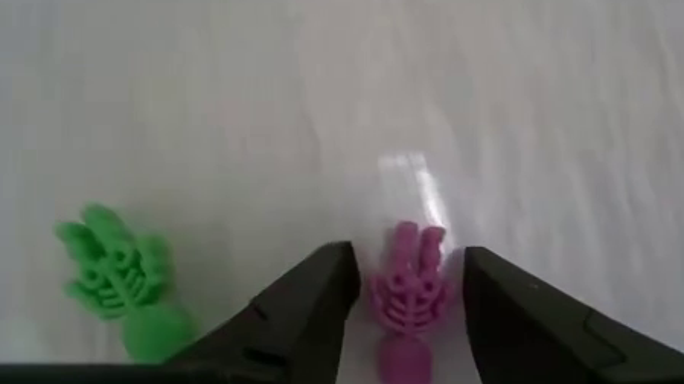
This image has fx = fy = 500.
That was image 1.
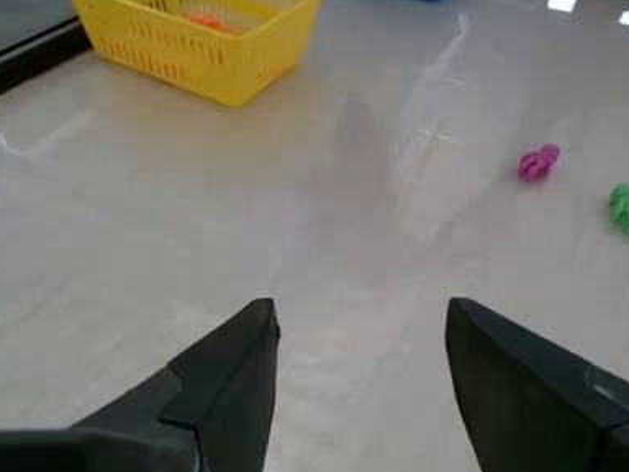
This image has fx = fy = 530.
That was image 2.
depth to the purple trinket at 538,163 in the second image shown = 34.2 centimeters.
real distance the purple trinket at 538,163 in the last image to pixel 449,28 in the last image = 22.6 centimeters.
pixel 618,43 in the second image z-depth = 52.6 centimeters.
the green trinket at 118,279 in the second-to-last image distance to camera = 9.4 centimeters.
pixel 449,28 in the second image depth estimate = 50.8 centimeters.
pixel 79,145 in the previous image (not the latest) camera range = 10.4 centimeters.
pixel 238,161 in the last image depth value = 33.0 centimeters.
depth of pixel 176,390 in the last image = 6.8 centimeters.
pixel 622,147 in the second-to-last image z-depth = 10.8 centimeters.
